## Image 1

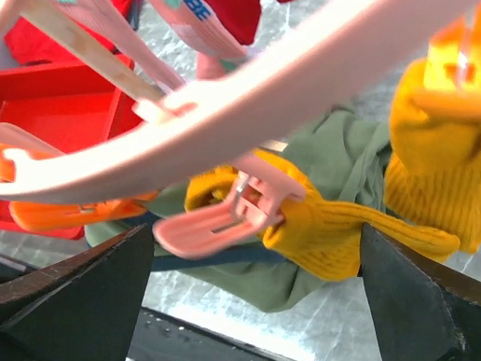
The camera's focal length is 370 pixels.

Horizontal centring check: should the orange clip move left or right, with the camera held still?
left
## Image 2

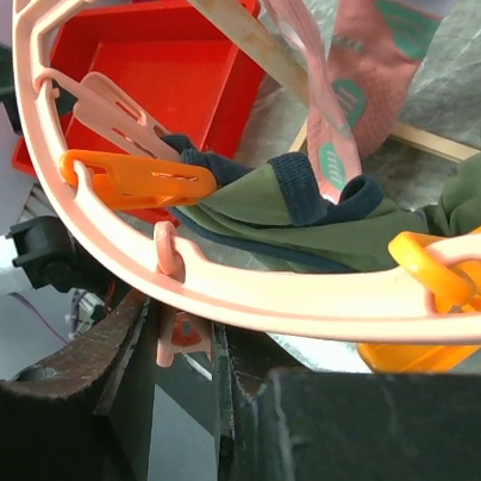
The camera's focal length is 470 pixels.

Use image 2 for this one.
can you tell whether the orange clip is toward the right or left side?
left
